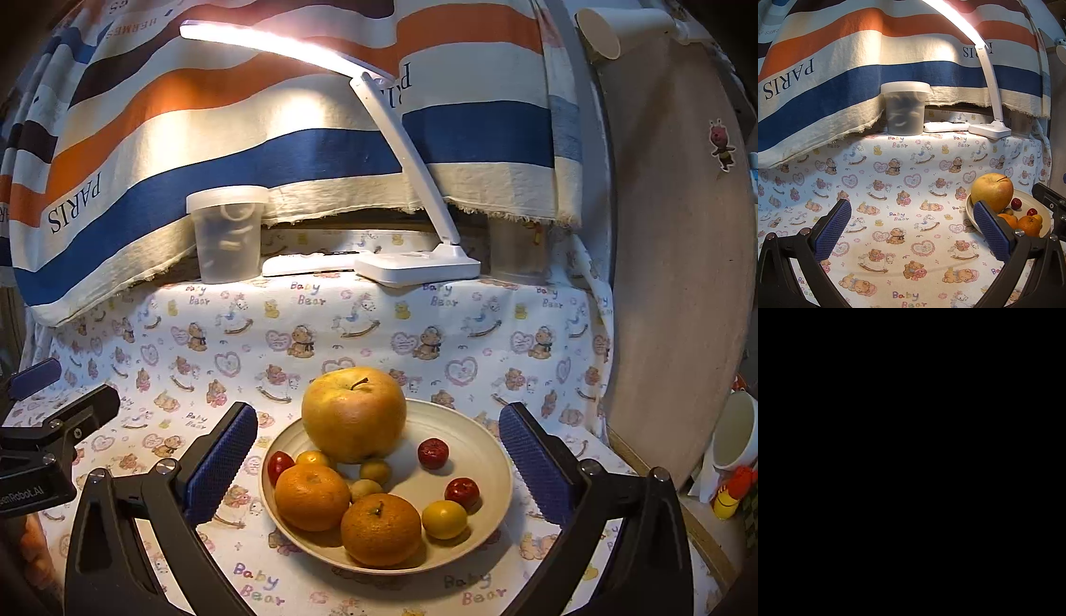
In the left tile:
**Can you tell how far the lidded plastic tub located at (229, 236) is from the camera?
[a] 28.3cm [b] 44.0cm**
a

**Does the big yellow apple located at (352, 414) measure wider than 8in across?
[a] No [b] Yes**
a

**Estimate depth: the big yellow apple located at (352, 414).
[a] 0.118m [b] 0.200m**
b

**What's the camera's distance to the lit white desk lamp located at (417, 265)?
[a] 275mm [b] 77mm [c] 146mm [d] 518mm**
a

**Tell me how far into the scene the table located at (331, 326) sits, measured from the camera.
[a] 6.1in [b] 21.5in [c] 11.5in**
c

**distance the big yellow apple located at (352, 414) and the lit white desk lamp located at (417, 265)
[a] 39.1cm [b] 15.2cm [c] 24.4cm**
b

